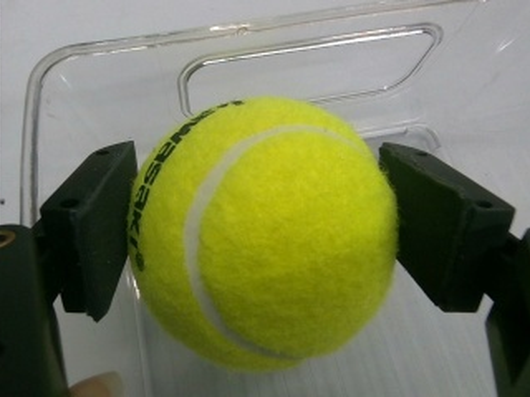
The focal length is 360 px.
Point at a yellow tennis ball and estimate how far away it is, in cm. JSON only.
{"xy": [264, 230], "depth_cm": 5.8}
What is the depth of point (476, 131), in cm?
17.6
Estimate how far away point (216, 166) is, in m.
0.062
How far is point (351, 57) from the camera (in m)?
0.190
